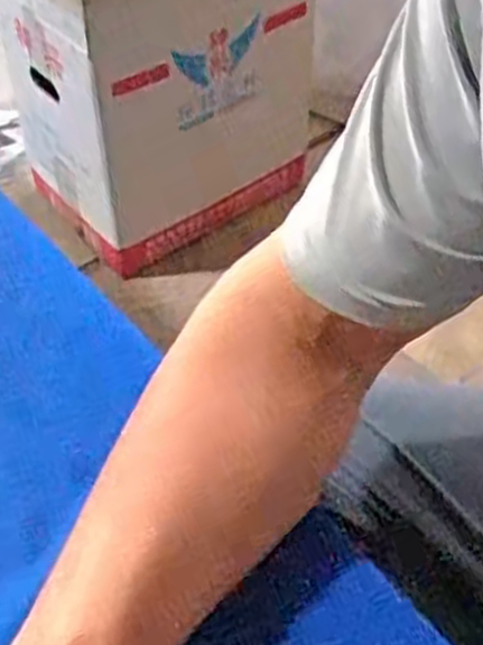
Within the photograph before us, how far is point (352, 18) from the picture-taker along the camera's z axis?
142.8 centimetres

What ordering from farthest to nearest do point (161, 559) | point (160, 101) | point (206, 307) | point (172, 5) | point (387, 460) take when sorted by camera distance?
1. point (160, 101)
2. point (172, 5)
3. point (387, 460)
4. point (206, 307)
5. point (161, 559)

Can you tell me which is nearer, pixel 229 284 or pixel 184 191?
pixel 229 284

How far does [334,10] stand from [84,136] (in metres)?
0.503

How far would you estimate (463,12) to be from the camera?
10.86 inches

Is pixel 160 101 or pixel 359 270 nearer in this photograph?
pixel 359 270

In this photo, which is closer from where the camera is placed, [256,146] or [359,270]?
[359,270]

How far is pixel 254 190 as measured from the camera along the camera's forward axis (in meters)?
1.392

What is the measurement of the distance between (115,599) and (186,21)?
89.0 cm

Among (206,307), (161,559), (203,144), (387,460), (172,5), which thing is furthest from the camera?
(203,144)

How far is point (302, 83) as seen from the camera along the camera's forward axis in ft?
4.424

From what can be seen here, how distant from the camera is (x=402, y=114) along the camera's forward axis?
0.315 m

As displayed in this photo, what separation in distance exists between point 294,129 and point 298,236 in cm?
107.3

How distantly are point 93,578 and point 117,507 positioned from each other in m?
0.031

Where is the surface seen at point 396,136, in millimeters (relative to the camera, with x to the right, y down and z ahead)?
(58, -70, 318)

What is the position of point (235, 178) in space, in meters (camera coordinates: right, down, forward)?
(-0.009, -0.230, 1.353)

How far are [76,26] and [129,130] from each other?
0.150 m

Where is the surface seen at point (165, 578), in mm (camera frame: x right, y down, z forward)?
(-29, 97, 323)

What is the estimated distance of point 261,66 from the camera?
1.234 meters

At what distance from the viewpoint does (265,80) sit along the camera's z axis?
49.80 inches

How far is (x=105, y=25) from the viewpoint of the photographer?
97.5 cm

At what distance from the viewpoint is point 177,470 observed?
0.340 meters

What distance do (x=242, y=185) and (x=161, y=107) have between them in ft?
0.819
